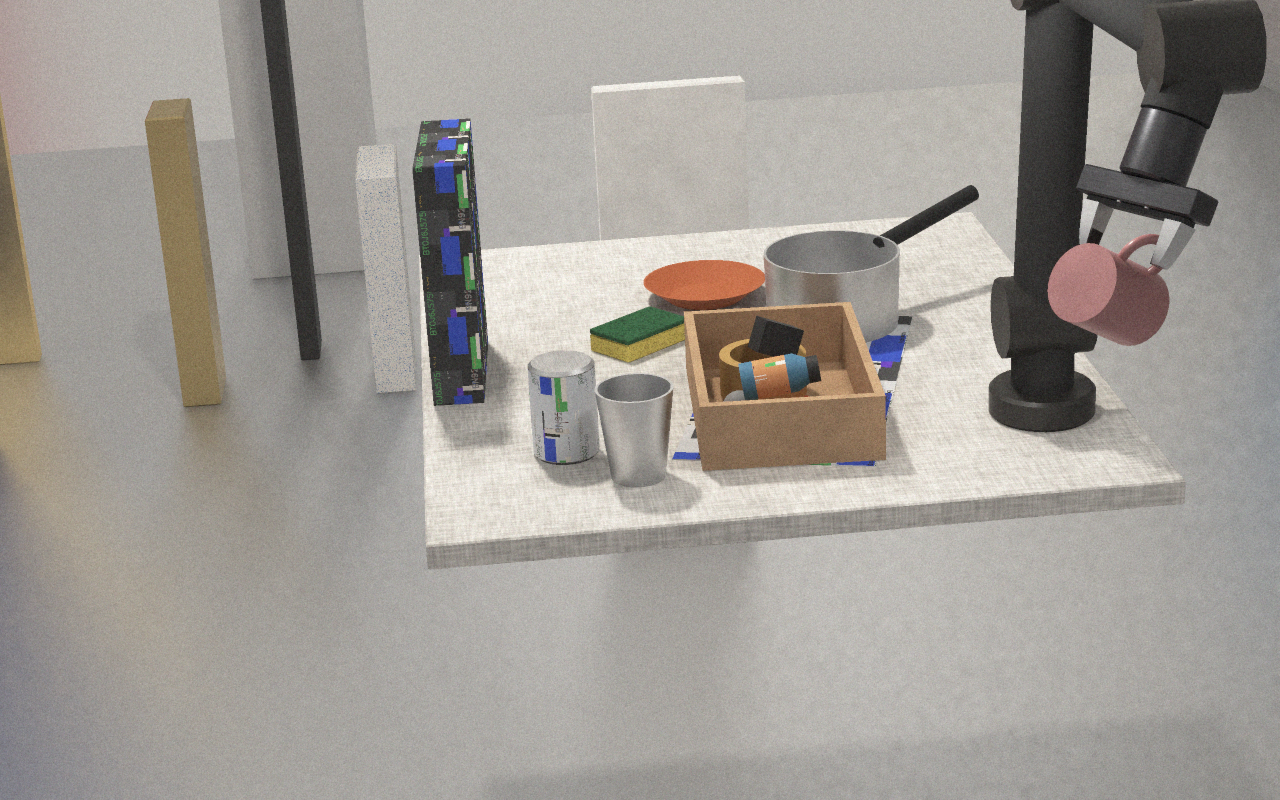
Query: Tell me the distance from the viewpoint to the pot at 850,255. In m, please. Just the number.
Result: 2.88
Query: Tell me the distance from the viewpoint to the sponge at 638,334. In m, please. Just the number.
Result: 2.75
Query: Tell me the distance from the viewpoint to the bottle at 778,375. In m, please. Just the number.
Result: 2.48
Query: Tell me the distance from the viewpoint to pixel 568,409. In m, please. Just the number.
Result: 2.44
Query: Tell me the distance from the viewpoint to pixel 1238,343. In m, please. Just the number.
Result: 4.96
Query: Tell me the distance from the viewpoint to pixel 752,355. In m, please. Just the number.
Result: 2.64
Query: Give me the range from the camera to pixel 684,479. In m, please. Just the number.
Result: 2.42
